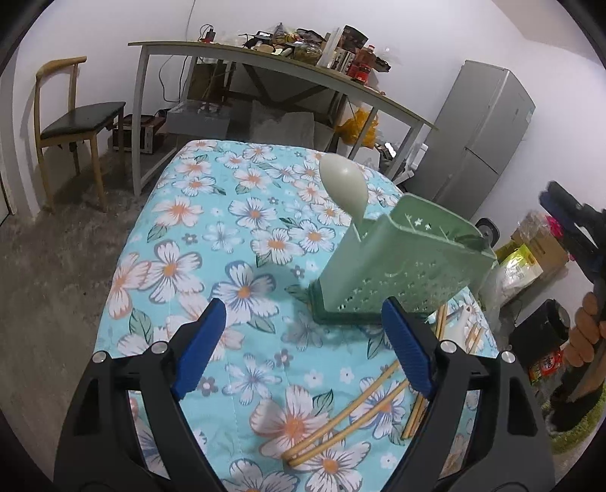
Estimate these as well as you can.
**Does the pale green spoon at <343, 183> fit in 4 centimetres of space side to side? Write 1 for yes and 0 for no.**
0

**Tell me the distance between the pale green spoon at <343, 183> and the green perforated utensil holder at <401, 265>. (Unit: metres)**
around 0.085 metres

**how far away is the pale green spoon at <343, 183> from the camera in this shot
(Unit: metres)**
around 0.187 metres

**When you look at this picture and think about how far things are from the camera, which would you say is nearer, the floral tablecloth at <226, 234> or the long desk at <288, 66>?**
the floral tablecloth

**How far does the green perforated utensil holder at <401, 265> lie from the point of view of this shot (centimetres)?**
around 18.5 centimetres

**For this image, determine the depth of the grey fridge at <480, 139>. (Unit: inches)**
around 53.7 inches

